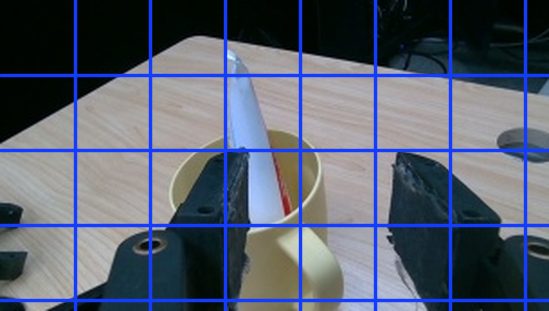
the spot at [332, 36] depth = 164cm
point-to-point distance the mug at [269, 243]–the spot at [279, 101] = 30cm
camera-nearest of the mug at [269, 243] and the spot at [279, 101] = the mug at [269, 243]
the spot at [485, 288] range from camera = 7cm
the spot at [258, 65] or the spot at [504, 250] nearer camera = the spot at [504, 250]
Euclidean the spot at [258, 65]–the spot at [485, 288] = 52cm
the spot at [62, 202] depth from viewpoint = 40cm
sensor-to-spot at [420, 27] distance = 189cm
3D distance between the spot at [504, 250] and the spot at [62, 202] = 42cm
